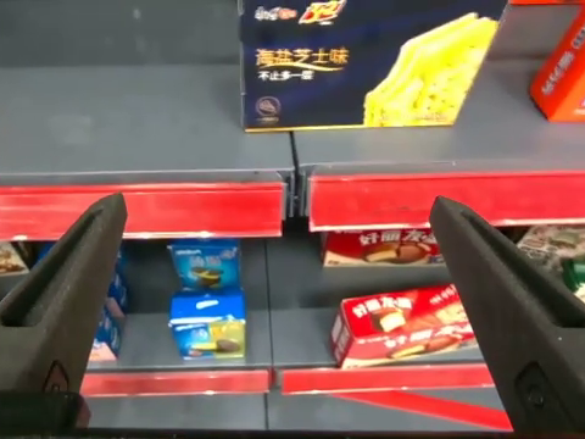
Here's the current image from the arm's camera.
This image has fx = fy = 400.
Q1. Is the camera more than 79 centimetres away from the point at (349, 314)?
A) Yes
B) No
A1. B

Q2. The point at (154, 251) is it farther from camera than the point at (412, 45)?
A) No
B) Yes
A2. B

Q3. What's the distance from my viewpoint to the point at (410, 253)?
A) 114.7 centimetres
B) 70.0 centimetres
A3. B

